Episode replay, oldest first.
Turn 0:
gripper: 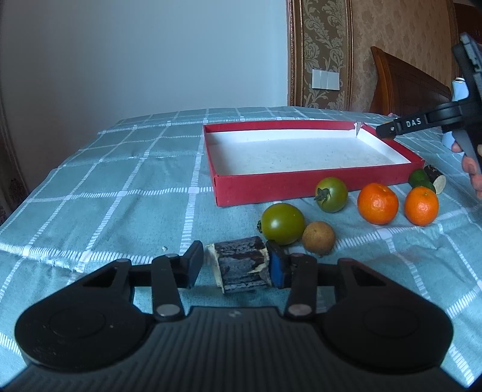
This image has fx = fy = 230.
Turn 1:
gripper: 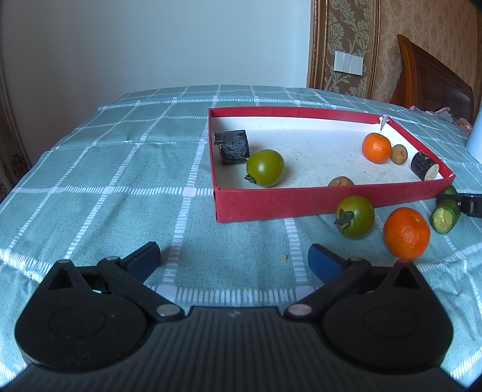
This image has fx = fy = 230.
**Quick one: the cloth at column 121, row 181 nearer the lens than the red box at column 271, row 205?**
No.

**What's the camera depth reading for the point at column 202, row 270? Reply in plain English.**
Around 146 millimetres.

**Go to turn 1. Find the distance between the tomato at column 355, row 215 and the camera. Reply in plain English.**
Around 151 millimetres.

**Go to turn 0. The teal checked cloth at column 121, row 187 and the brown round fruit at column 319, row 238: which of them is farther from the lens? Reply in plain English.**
The teal checked cloth lies farther out.

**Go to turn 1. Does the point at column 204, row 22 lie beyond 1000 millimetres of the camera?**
No.

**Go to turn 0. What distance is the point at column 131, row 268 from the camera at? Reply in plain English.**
Looks like 87 millimetres.

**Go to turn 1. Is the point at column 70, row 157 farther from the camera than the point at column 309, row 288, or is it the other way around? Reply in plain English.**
It's the point at column 70, row 157.

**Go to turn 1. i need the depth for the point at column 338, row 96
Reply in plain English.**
The point at column 338, row 96 sits about 566 millimetres away.

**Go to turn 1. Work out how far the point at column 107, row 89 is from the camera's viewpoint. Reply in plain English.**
677 millimetres from the camera.

